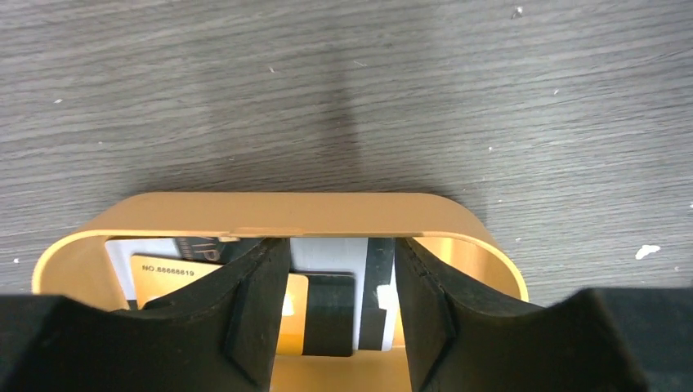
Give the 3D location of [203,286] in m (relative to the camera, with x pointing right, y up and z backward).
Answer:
(-0.036, -0.022, -0.089)

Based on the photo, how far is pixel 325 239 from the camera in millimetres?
163

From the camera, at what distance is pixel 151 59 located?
140mm

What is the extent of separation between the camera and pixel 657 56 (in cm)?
13.4

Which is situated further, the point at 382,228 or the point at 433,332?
the point at 382,228

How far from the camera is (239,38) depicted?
0.446 feet

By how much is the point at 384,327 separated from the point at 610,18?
0.164 m

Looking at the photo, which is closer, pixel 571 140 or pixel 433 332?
pixel 433 332

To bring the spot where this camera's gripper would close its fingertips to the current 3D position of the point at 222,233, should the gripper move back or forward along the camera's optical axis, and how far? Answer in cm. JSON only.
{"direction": "back", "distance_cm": 3.1}

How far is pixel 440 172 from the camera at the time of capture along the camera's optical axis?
15.6cm

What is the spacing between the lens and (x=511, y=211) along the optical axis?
16.2cm

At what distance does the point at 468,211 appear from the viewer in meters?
0.149

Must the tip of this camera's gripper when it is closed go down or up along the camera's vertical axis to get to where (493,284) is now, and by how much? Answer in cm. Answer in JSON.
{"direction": "down", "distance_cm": 1.8}

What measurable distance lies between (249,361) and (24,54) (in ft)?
0.502

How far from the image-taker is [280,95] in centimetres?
14.4

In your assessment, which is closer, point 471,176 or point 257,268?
point 257,268

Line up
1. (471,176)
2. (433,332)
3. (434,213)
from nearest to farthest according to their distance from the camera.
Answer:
(433,332) → (434,213) → (471,176)

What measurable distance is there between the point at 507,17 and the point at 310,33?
2.92 inches

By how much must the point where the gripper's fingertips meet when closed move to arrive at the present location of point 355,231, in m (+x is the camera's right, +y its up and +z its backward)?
(0.005, 0.007, 0.031)

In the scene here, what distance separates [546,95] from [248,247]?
0.143 m

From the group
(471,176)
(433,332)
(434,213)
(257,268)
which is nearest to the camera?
(433,332)

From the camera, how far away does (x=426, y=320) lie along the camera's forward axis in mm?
89

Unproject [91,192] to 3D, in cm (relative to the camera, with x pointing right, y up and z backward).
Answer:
(-12.0, 0.3, -16.4)

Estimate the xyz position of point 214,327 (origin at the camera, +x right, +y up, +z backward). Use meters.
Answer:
(-0.025, -0.024, -0.066)

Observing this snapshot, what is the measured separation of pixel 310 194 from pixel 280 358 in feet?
0.320

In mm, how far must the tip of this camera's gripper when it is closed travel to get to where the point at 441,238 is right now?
50

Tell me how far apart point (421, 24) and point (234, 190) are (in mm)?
105
